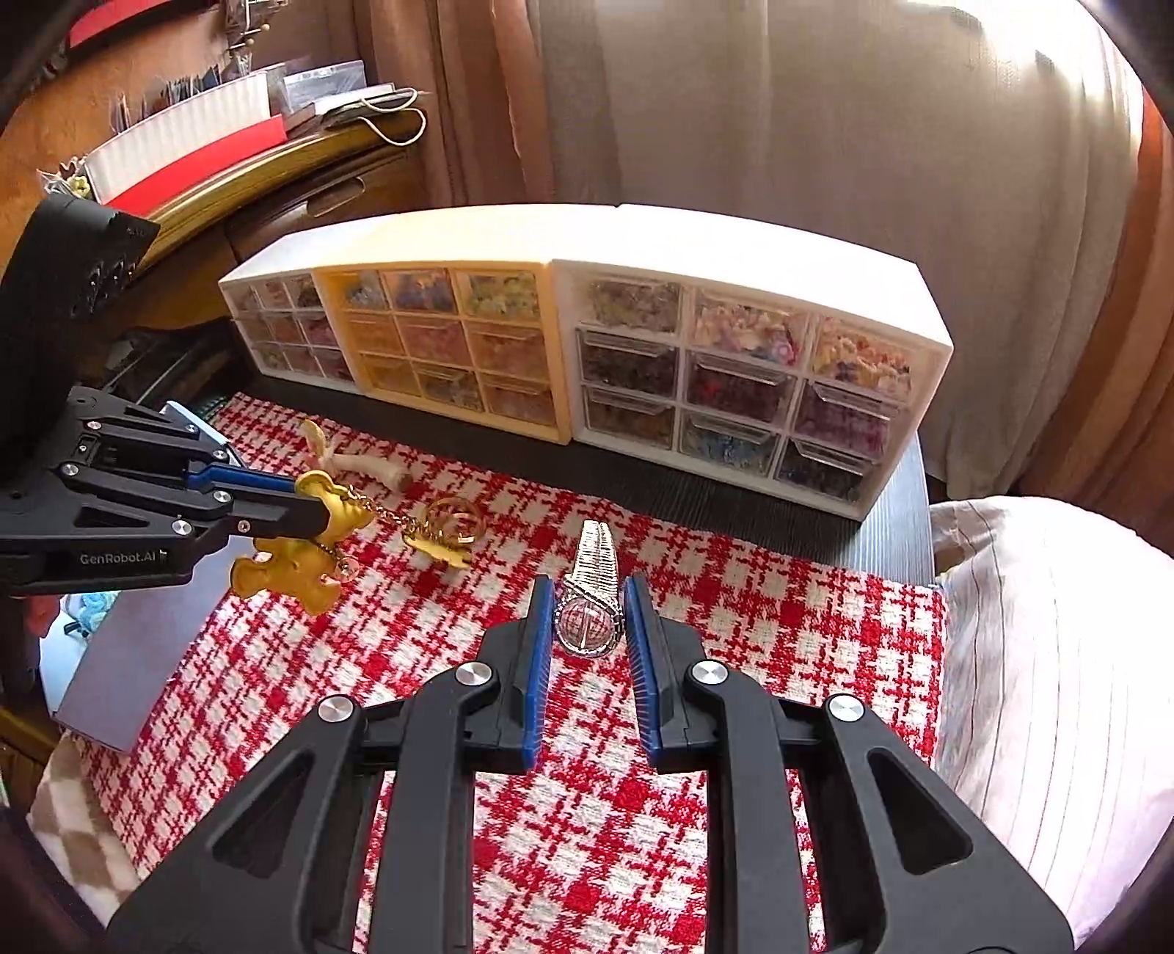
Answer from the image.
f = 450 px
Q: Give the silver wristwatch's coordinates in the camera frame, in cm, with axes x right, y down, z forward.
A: [0.0, 4.0, 11.5]
